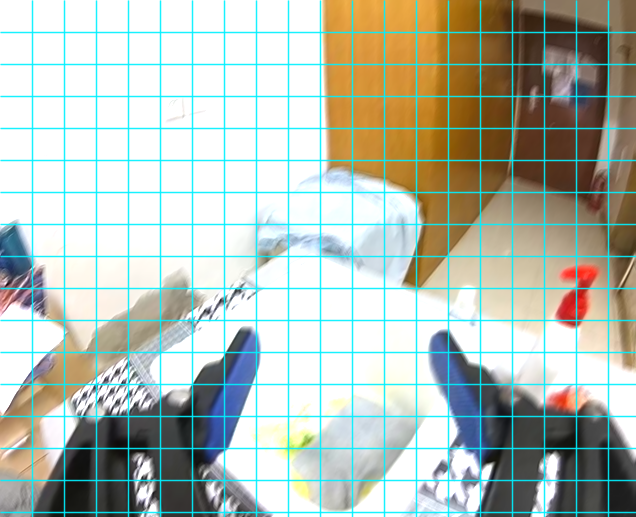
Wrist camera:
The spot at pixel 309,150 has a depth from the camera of 1.49m.
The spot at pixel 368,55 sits 1.16m from the camera.
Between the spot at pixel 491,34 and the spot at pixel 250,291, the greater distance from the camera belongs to the spot at pixel 491,34.
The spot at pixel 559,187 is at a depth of 2.68m.
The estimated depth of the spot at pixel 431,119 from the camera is 1.13m.
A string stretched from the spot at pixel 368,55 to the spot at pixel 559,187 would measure 2.94m.
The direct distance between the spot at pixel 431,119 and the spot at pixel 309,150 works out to 0.62m.
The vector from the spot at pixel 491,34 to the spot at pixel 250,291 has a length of 2.15m.
